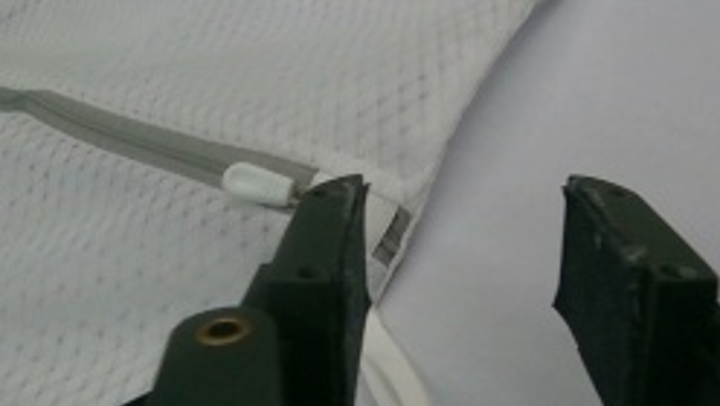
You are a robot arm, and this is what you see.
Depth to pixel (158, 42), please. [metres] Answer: 0.301 m
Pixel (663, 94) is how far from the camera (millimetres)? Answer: 197 mm
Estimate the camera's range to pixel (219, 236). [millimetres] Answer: 196 mm
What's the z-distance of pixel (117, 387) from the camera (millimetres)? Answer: 172 mm
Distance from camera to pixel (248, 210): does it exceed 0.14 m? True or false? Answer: true
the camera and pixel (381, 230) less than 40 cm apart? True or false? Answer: true
